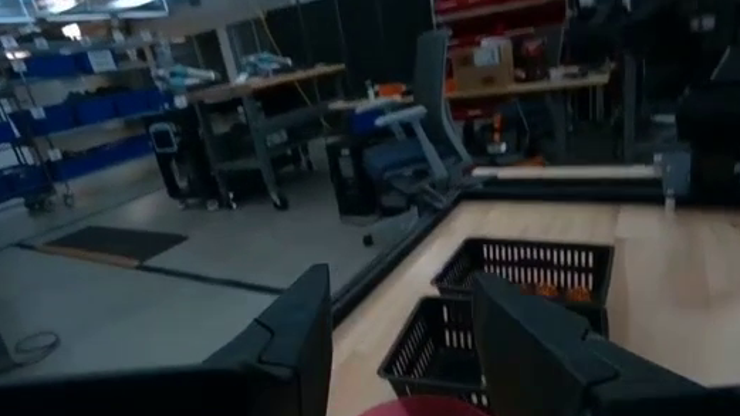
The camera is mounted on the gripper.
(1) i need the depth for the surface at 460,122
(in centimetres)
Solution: 274.1cm
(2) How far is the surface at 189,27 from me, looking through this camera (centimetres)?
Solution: 539.5cm
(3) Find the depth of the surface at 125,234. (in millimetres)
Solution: 3764mm
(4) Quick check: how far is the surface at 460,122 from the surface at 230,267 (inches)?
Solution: 63.7in
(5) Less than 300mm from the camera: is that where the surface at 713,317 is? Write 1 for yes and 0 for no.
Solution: 0
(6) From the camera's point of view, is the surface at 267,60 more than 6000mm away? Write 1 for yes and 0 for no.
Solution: 0
